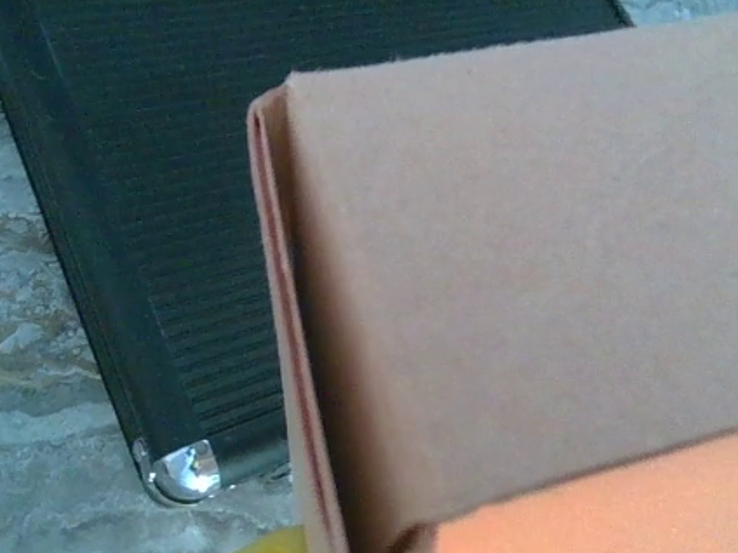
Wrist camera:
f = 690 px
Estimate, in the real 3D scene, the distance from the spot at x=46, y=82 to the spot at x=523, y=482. approximately 22.3cm
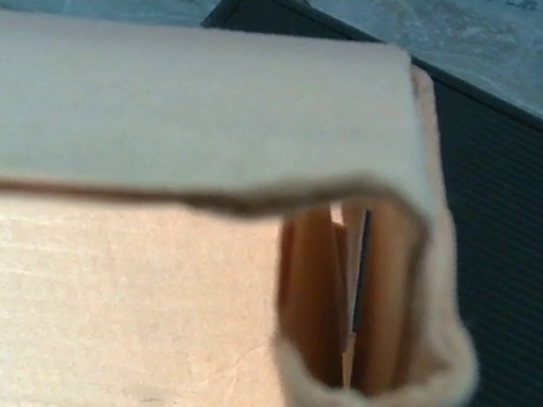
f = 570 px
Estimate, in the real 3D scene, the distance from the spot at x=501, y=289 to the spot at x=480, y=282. approximately 1.0cm
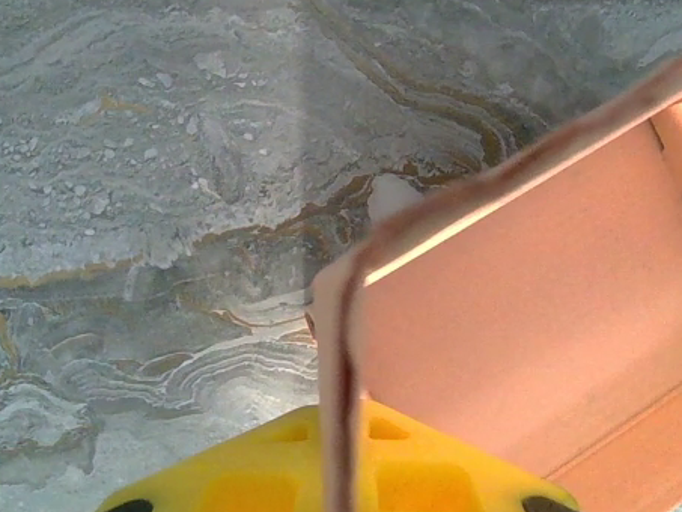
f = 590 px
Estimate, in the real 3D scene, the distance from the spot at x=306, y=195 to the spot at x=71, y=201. approximately 7.5cm
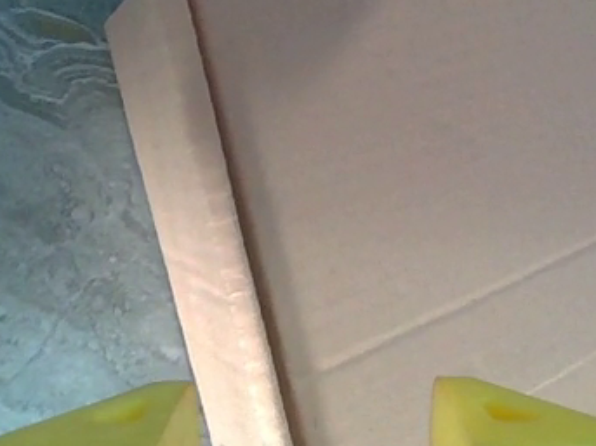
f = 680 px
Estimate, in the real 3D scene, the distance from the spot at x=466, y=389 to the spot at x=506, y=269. approximately 6.5cm
